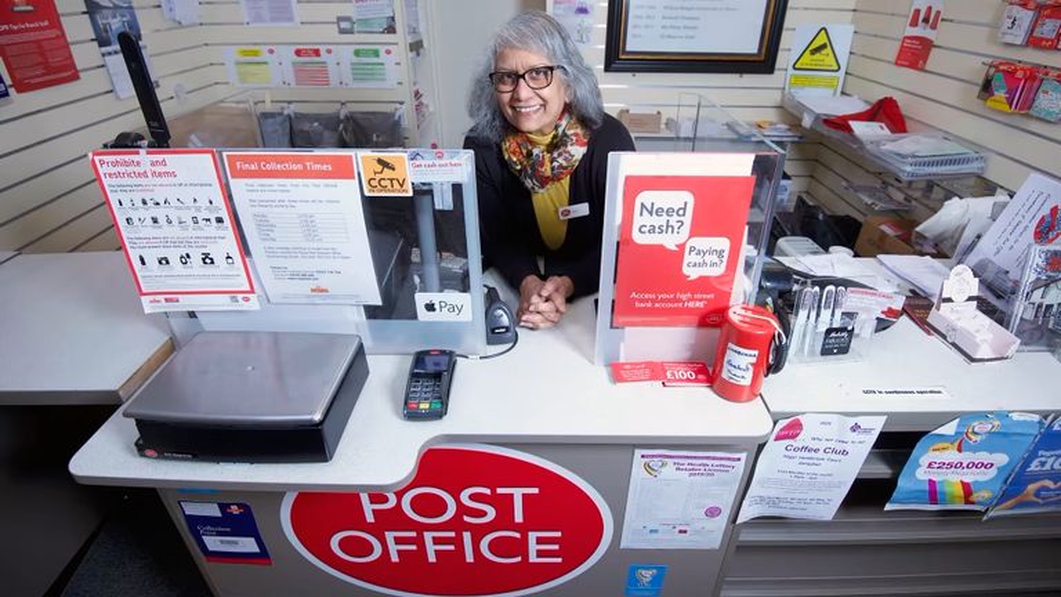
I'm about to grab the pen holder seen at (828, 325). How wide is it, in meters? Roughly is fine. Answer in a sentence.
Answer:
The pen holder seen at (828, 325) measures 0.14 m across.
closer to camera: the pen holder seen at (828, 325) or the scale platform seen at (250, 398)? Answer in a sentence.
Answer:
Comparing the pen holder seen at (828, 325) with the scale platform seen at (250, 398), the nearer to the camera is the scale platform.
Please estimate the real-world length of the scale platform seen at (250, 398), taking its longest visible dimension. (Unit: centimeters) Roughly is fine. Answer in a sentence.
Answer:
Physically, the scale platform seen at (250, 398) is about 36 cm in length.
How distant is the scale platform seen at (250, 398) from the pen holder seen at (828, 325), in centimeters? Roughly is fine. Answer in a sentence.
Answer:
The pen holder seen at (828, 325) and the scale platform seen at (250, 398) are 94 cm apart.
